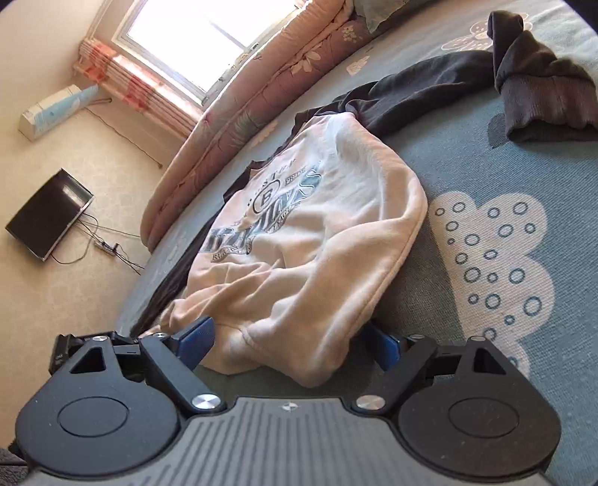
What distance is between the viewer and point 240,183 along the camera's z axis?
22.68 inches

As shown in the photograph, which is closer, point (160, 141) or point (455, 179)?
point (455, 179)

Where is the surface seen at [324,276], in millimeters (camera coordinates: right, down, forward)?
(18, 10, 140)

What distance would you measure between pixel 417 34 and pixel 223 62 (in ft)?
7.984

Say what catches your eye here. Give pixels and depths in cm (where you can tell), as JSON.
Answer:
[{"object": "teal bedspread", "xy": [486, 157], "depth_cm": 14.4}, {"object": "cream sweatshirt", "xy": [310, 239]}]

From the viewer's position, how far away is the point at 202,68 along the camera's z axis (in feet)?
7.204

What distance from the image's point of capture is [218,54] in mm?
2083

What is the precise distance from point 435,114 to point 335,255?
18.4 cm

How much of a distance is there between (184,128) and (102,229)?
4.215ft

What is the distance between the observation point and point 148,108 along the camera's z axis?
228.5 cm

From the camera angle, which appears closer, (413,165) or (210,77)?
(413,165)

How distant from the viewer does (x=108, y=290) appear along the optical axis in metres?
1.727

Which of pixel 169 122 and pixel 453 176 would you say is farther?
pixel 169 122

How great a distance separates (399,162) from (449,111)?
0.312 ft

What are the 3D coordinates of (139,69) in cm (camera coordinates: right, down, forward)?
(-148.9, -185.2, 198.5)

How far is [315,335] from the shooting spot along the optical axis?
0.131 metres

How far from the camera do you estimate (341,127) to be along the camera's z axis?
0.901 feet

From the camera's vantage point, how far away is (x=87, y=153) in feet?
6.386
